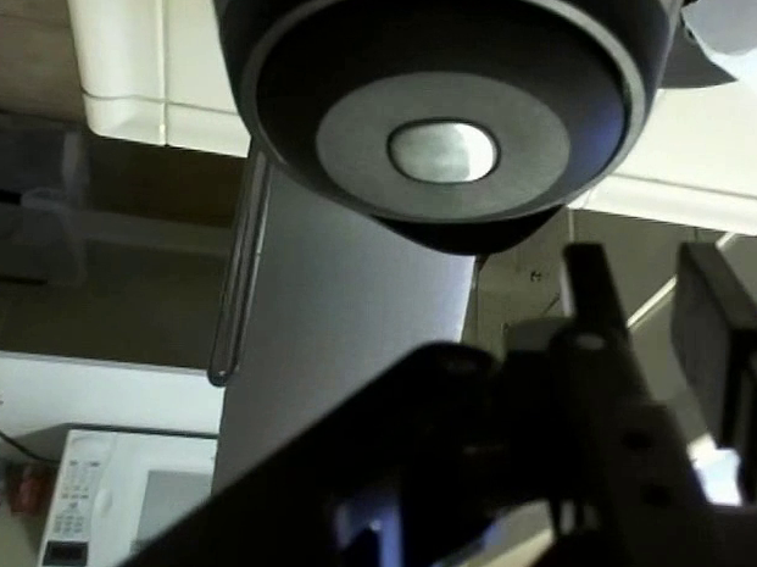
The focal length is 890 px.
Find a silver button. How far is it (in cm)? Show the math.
Position in the image: (444, 151)
Edges: (389, 152), (495, 152)
Apparent span = 495 - 389 = 106 px
Actual span ≈ 2.6 cm
Distance from the camera = focal length * actual span / apparent span = 890 * 2.6 / 106 = 21.8 cm
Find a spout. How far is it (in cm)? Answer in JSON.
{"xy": [472, 237], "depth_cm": 27.2}
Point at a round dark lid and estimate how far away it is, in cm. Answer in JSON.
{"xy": [447, 51], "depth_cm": 19.5}
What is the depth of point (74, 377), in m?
1.678
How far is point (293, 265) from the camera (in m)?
0.369
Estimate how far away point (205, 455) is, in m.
1.990
